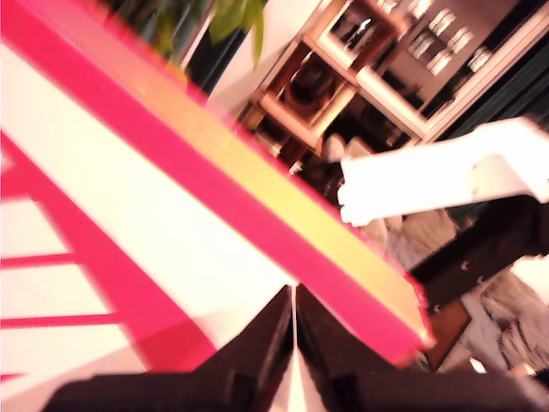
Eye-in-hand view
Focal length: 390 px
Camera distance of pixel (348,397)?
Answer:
2.4 in.
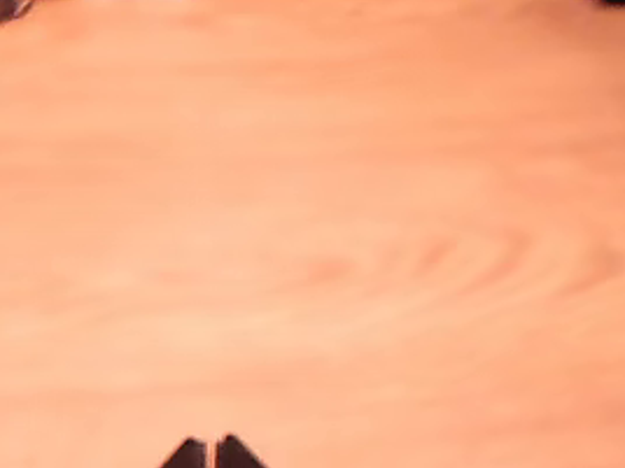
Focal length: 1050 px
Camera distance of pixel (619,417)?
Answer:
12.7 in.
